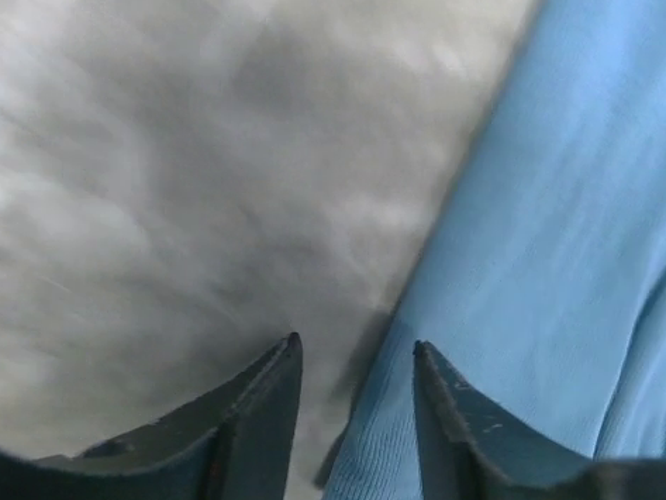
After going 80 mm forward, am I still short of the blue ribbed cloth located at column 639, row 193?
no

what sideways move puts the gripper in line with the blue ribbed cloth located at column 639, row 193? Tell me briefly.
Probably 93 mm right.

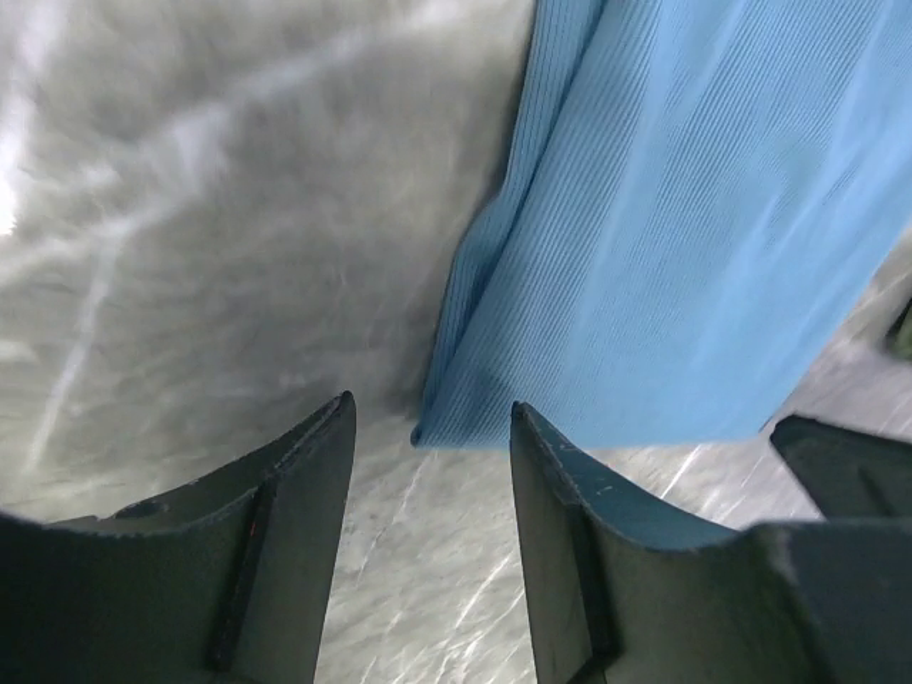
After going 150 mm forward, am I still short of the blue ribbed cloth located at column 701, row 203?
no

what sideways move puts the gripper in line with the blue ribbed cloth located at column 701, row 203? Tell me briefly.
Probably 83 mm right.

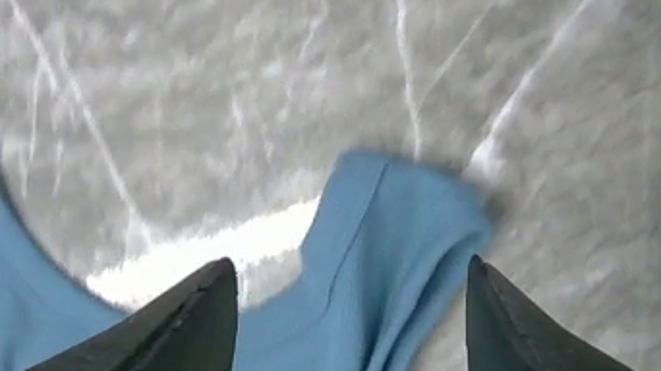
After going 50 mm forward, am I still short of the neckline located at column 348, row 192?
yes

